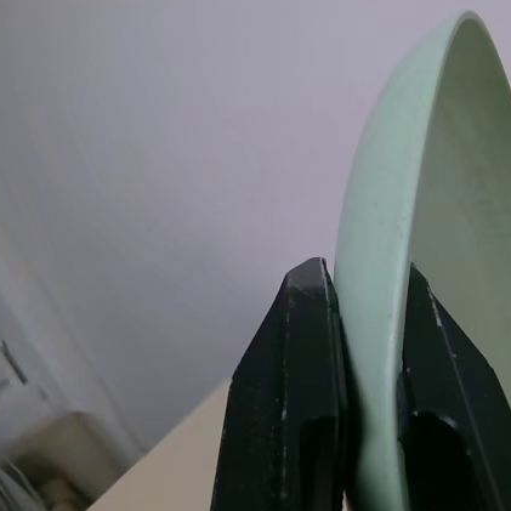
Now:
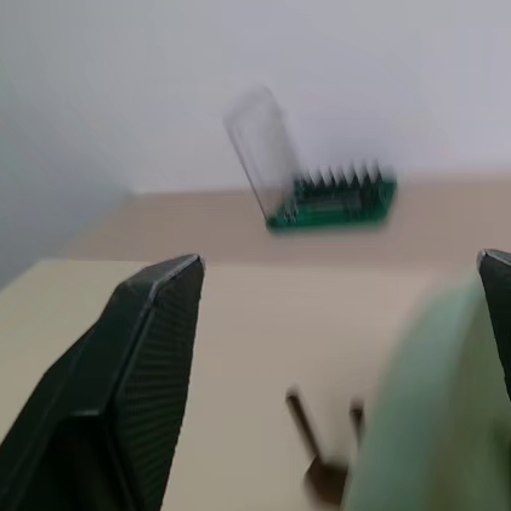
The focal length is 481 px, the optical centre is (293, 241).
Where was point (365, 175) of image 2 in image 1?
out of view
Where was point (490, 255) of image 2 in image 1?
on the gripper
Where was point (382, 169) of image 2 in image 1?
out of view
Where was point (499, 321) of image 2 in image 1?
on the gripper
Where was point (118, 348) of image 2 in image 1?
on the gripper
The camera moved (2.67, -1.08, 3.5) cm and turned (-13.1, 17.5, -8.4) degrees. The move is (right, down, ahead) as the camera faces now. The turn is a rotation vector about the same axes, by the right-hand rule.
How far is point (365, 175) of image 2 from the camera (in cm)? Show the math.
In image 1: out of view, so can't triangulate
Depth ≈ 62.3 cm
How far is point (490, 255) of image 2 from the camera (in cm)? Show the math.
In image 1: it moves with the camera, so can't triangulate
Depth ≈ 9.8 cm
